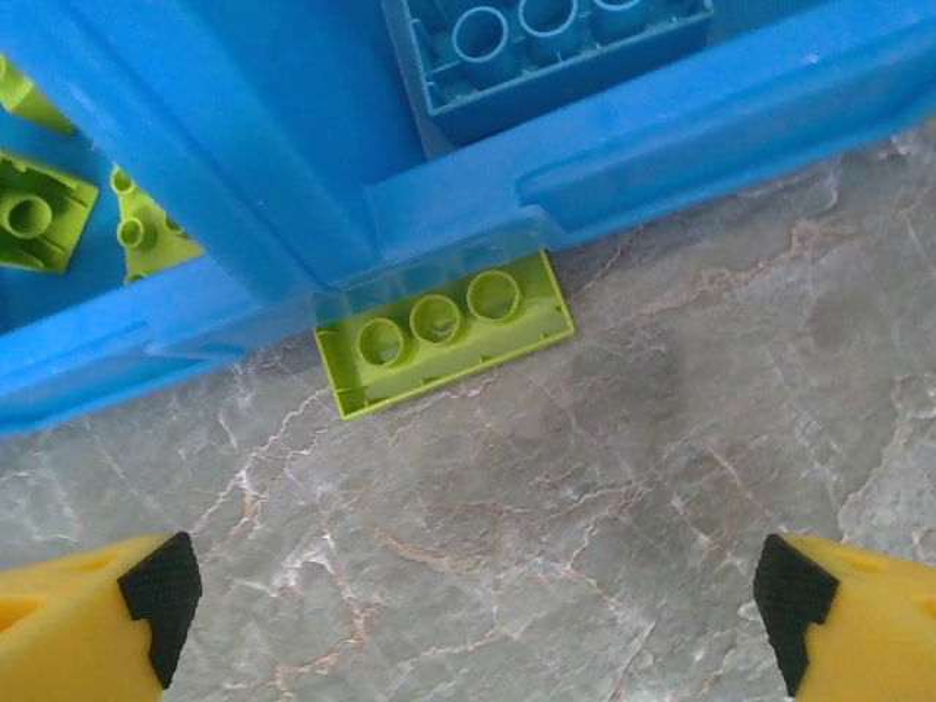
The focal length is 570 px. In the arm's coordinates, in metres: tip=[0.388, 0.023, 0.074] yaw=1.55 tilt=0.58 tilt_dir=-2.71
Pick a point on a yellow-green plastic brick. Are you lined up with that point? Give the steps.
Yellow-green plastic brick: pixel (407, 347)
Where the gripper would land: (537, 494)
Offset right in the picture: about -0.032 m
Offset up in the picture: about 0.038 m
Picture right, in the arm's axes = (cos(yaw), sin(yaw)) = (cos(1.55), sin(1.55)) = (0.021, 1.000)
Picture up, in the arm's axes = (-sin(yaw), cos(yaw)) = (-1.000, 0.021)
Move = offset right * picture right + offset up * picture up = -0.032 * (0.021, 1.000) + 0.038 * (-1.000, 0.021) = (-0.039, -0.031) m
Goal = tip + move = (0.388, 0.023) + (-0.039, -0.031) = (0.349, -0.008) m
Distance to move = sqrt((-0.039)^2 + (-0.031)^2) = 0.050 m
Lined up (within 0.02 m)? 0.050 >= 0.02, so no
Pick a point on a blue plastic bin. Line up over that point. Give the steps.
Blue plastic bin: pixel (258, 116)
Where the gripper would land: (537, 494)
Offset right in the picture: about -0.022 m
Offset up in the picture: about 0.065 m
Picture right, in the arm's axes = (cos(yaw), sin(yaw)) = (cos(1.55), sin(1.55)) = (0.021, 1.000)
Picture up, in the arm's axes = (-sin(yaw), cos(yaw)) = (-1.000, 0.021)
Move = offset right * picture right + offset up * picture up = -0.022 * (0.021, 1.000) + 0.065 * (-1.000, 0.021) = (-0.065, -0.021) m
Goal = tip + move = (0.388, 0.023) + (-0.065, -0.021) = (0.323, 0.002) m
Distance to move = sqrt((-0.065)^2 + (-0.021)^2) = 0.068 m
Lined up to begin with (within 0.02 m)? 0.068 >= 0.02, so no
